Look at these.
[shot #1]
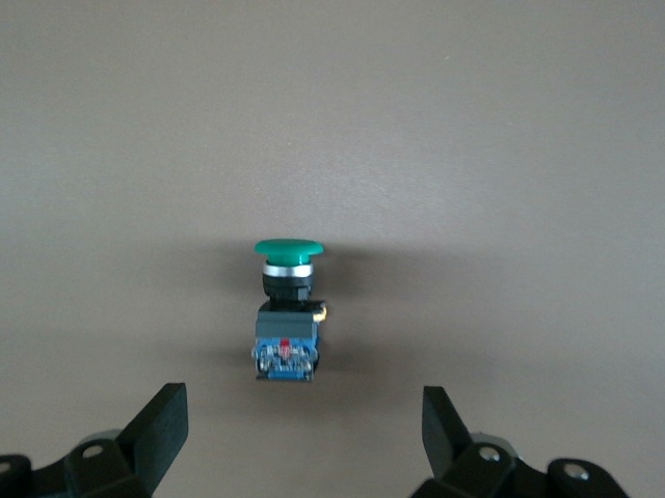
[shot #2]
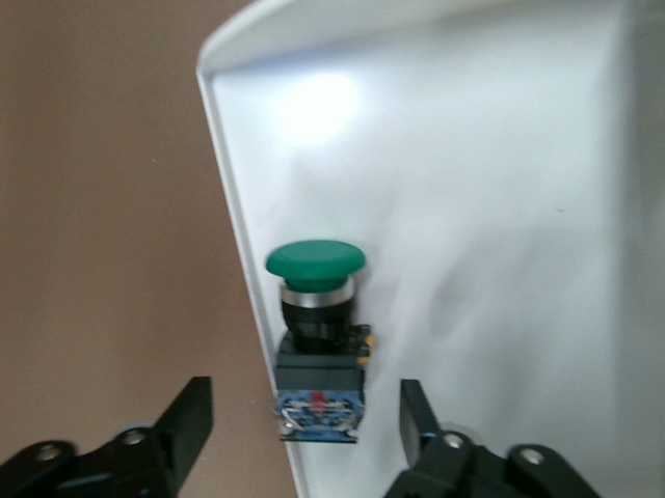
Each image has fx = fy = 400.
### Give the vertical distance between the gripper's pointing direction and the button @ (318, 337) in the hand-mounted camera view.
0.8 cm up.

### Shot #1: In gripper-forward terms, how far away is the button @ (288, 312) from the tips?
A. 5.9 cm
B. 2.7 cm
A. 5.9 cm

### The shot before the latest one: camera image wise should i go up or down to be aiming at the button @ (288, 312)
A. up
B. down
A. up

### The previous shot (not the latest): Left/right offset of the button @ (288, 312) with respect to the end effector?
1.4 cm to the left.

